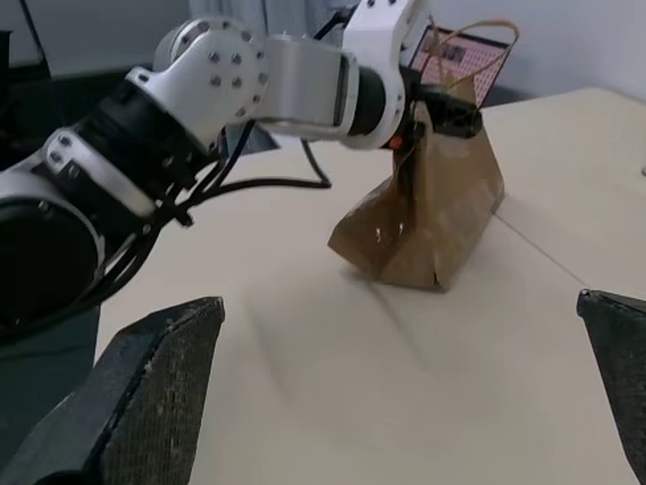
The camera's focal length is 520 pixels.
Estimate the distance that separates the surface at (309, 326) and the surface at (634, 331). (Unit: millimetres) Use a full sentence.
The vector from the surface at (309, 326) to the surface at (634, 331) has a length of 334 millimetres.

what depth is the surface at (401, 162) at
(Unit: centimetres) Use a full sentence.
Seen from the camera, the surface at (401, 162) lies at a depth of 39.0 centimetres.

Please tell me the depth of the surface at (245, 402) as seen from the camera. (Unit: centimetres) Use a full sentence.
The surface at (245, 402) appears at a camera distance of 34.5 centimetres.

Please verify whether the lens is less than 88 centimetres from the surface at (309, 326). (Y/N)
Y

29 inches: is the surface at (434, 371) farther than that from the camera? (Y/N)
N

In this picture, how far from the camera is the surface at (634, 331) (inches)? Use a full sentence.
The depth of the surface at (634, 331) is 3.2 inches.

